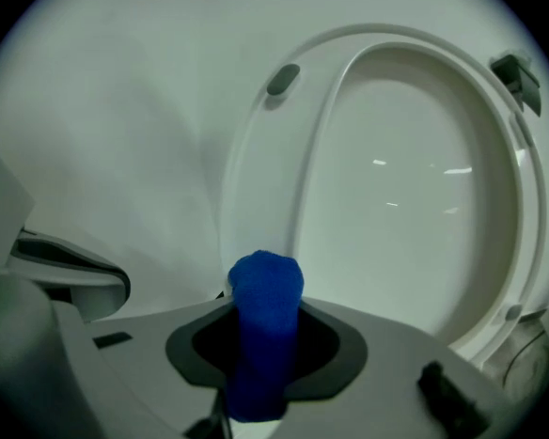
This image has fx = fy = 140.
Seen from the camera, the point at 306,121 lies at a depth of 11 centimeters.
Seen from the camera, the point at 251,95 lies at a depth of 36 centimeters.
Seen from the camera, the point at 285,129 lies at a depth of 12 centimeters.
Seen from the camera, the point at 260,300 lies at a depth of 7 centimeters.
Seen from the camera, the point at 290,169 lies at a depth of 12 centimeters.
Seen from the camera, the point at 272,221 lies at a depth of 13 centimeters.
